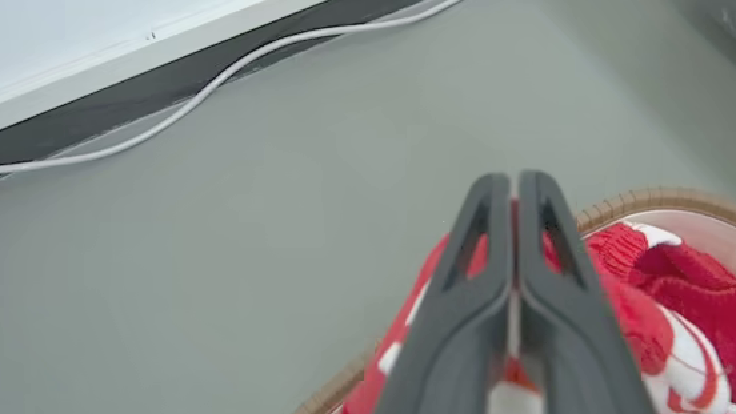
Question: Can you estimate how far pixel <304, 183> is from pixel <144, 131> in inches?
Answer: Approximately 5.5 in.

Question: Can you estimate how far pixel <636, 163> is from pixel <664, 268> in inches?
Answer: Approximately 7.2 in.

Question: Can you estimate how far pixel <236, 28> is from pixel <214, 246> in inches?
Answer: Approximately 6.8 in.

